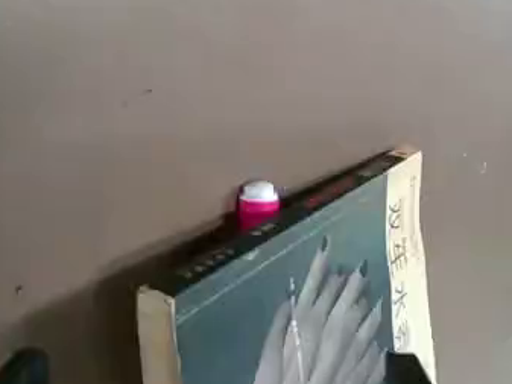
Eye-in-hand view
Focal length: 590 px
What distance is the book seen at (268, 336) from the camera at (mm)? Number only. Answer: 201
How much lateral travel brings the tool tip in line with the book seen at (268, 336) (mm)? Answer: right: 13
